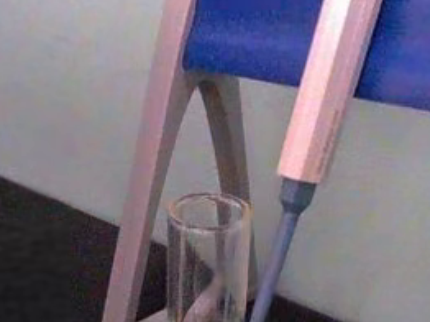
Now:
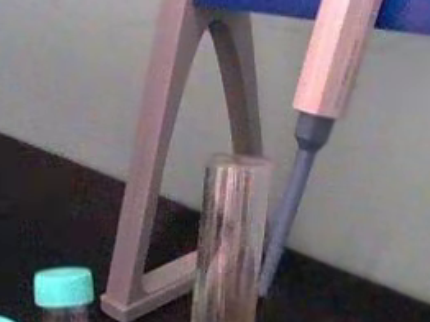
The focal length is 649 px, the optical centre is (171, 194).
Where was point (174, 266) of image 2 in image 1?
[165, 314]
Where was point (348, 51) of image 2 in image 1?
[329, 121]
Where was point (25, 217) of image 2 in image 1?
[19, 262]
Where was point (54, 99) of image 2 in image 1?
[48, 143]
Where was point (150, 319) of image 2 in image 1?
out of view
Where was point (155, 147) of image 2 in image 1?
[146, 202]
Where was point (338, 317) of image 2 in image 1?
out of view
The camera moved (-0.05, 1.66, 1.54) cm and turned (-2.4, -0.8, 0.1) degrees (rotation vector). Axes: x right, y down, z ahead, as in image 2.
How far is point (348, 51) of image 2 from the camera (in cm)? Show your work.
Same point in image 1: (329, 121)
Lens distortion: small
With the camera's turn undone = (329, 121) rotated by (2.4, 0.8, -0.1) degrees = (339, 93)
Shift in y = 93 − 51 = 42 px
Pixels from centre = 93 − 194 = -101 px
Depth = (focal length × move down − pixels from centre × move ahead) / shift = (649 × 1.66 − (-101) × 1.54) / 42 = (1077.34 − (-155.54)) / 42 = 1232.88 / 42 = 29.4 cm
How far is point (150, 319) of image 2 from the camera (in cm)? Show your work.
Same point in image 1: out of view, so can't triangulate
Depth ≈ 43.6 cm
